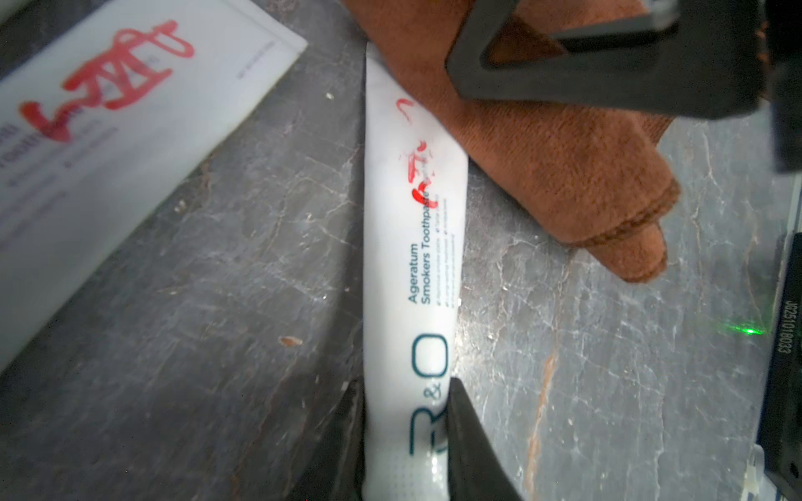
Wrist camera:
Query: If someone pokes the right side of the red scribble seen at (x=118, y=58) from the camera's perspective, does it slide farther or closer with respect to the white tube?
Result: Farther.
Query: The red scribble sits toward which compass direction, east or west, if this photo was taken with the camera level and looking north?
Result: West.
